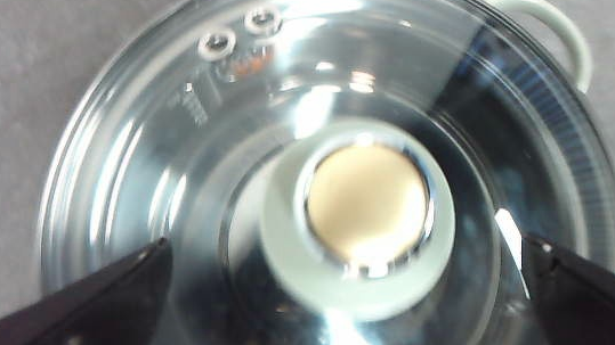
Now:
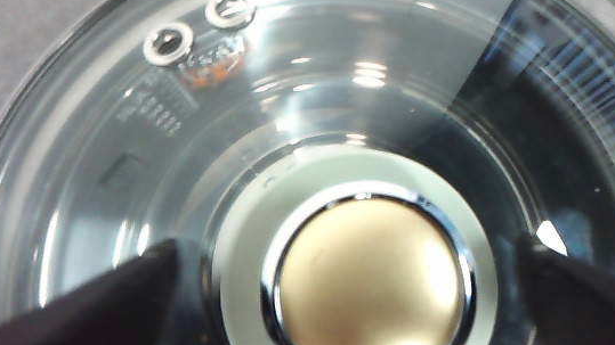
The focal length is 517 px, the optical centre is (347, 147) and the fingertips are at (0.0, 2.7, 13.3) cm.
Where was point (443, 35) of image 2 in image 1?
[422, 51]
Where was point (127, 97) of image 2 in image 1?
[181, 87]
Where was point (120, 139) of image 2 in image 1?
[167, 121]
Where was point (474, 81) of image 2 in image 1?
[448, 91]
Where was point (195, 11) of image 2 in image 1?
[237, 21]
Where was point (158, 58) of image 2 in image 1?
[209, 55]
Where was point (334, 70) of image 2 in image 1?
[334, 76]
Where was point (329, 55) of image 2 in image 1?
[331, 63]
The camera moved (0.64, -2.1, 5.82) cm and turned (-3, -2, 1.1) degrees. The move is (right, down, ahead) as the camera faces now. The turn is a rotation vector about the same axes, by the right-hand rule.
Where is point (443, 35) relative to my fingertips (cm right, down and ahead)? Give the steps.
In image 1: (422, 51)
Lens distortion: small, but there's too little parallax to triangulate reliably
Depth by eye ≈ 18.2 cm
Right of the camera = (x − centre x) × depth / focal length = (443 − 347) × 18.2 / 517 = 3.4 cm
Down from the camera = (y − centre y) × depth / focal length = (35 − 147) × 18.2 / 517 = -3.9 cm
Offset = (right, down, depth) − fingertips = (3.4, -3.9, 18.2) − (0.0, 2.7, 13.3) = (3.4, -6.6, 4.9) cm
Is that point where the fingertips would close? no
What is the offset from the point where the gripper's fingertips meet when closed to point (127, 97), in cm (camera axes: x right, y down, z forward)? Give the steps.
In image 1: (181, 87)
Lens distortion: small
Corrected for the turn = (181, 87) rotated by (3, 2, -1.1) degrees = (198, 63)
Disparity in x = 198 − 127 = 71 px
Pixels from centre = 198 − 347 = -149 px
Depth = (focal length × move right − pixels from centre × move ahead) / disparity = (517 × 0.64 − (-149) × 5.82) / 71 = (330.88 − (-867.18)) / 71 = 1198.06 / 71 = 16.9 cm
Right of the camera = (x − centre x) × depth / focal length = (127 − 347) × 16.9 / 517 = -7.2 cm
Down from the camera = (y − centre y) × depth / focal length = (97 − 147) × 16.9 / 517 = -1.6 cm
Offset = (right, down, depth) − fingertips = (-7.2, -1.6, 16.9) − (0.0, 2.7, 13.3) = (-7.2, -4.3, 3.6) cm
Is that point where the fingertips would close? no
